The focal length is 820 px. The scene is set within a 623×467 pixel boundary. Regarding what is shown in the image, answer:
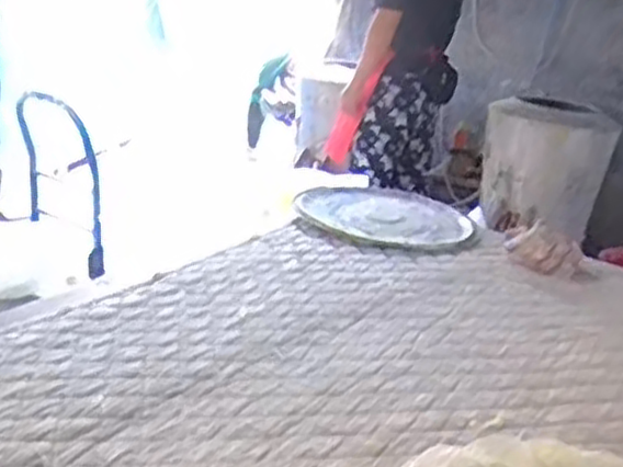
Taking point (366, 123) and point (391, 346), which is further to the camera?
point (366, 123)

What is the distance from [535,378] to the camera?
108.9 cm

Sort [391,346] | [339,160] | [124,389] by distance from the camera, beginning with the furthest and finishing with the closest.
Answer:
[339,160] > [391,346] > [124,389]

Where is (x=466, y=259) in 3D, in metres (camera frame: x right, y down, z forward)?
(0.270, 0.045, 1.435)

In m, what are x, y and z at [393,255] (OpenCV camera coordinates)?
(0.140, 0.039, 1.406)

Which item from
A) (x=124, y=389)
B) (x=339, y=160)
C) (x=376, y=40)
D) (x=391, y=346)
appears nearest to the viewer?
(x=124, y=389)

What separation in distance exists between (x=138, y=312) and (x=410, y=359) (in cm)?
37.5

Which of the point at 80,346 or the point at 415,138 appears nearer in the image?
the point at 80,346

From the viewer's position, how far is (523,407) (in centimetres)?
101.5

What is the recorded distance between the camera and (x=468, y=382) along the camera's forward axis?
1.060 metres

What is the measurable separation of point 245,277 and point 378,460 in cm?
44.4

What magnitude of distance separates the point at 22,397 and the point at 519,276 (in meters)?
0.849

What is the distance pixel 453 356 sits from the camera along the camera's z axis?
3.671 ft

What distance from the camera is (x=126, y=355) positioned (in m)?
0.998

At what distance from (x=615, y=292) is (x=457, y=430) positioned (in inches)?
21.65

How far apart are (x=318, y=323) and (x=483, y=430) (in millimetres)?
292

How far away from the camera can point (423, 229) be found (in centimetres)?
151.9

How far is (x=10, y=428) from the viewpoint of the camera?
2.738 ft

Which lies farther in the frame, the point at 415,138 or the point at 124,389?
the point at 415,138

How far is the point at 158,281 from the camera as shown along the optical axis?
119.6 centimetres

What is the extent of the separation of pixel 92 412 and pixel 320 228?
2.177 ft

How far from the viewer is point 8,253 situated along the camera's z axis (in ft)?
8.281

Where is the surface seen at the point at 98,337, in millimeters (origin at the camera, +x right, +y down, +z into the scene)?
(-270, 131, 1028)
